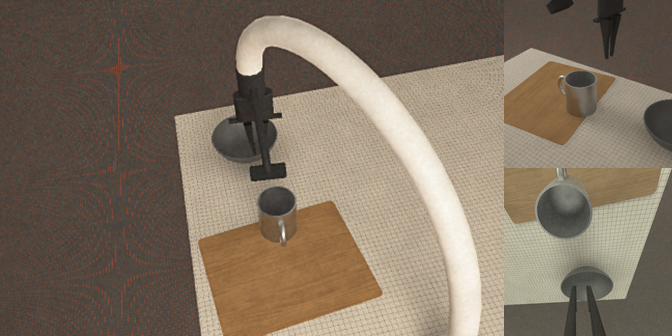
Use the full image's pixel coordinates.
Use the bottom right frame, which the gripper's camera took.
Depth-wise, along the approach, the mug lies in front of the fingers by 15.5 cm.
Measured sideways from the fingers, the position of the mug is 2.9 cm to the left.
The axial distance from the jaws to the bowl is 16.1 cm.
